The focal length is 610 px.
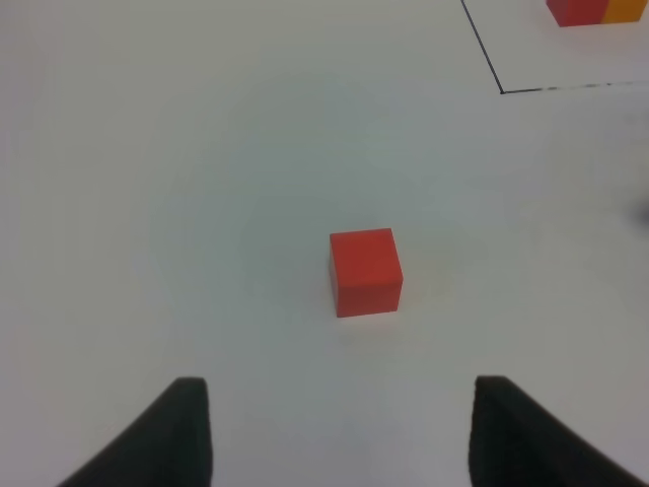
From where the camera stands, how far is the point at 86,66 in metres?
0.544

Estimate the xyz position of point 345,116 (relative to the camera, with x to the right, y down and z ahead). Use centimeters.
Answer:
(1.2, -10.8, 50.5)

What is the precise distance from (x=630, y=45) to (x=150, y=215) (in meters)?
0.453

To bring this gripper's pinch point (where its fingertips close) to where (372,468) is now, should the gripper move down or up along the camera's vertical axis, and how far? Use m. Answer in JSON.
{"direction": "down", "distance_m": 0.084}

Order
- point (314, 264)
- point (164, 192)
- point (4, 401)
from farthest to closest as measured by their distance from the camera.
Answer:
point (164, 192)
point (314, 264)
point (4, 401)

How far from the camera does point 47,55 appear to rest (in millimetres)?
555

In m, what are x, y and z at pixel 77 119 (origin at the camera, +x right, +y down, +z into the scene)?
(-0.203, -0.103, 0.499)

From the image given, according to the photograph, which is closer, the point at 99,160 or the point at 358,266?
the point at 358,266

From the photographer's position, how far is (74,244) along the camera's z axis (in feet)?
1.361

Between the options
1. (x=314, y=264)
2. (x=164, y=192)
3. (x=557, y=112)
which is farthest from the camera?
(x=557, y=112)

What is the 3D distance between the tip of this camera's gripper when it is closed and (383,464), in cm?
21.6

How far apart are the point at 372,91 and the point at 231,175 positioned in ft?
0.492

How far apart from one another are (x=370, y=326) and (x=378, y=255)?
0.154 feet

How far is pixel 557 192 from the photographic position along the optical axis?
451mm

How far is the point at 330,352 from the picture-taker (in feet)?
1.192

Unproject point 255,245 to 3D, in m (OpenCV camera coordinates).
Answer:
(-0.051, -0.002, 0.416)

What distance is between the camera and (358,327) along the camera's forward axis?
0.375 meters

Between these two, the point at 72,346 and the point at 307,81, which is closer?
the point at 72,346

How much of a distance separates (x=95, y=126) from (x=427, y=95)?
272mm

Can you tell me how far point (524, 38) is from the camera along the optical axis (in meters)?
0.575

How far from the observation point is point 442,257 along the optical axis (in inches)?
16.17

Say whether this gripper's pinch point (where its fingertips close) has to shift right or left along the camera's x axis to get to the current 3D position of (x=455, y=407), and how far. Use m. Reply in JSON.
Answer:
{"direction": "right", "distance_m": 0.066}

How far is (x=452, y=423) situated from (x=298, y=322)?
10.7 cm

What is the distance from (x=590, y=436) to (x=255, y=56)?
0.410 meters

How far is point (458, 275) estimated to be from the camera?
0.401 metres

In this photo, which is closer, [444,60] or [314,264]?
[314,264]

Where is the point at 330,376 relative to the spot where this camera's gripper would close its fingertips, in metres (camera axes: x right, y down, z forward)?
(-0.003, 0.044, 0.229)
